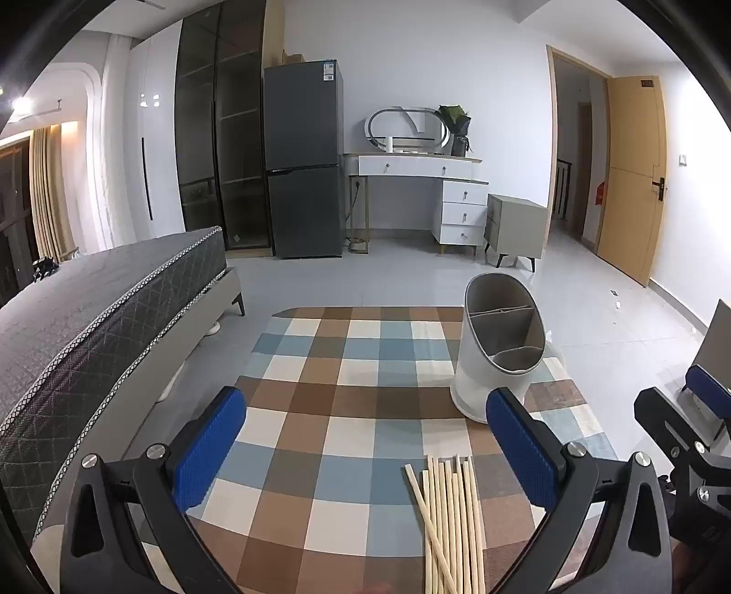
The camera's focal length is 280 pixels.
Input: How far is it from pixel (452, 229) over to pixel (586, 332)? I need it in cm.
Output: About 113.3 cm.
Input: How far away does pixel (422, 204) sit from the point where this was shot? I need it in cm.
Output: Maybe 221.2 cm.
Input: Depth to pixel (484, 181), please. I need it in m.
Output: That's 1.670 m.
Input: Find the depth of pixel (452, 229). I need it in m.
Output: I'd say 1.837 m.
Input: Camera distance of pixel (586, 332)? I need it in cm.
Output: Maybe 107.0 cm.
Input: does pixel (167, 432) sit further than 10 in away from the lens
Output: yes
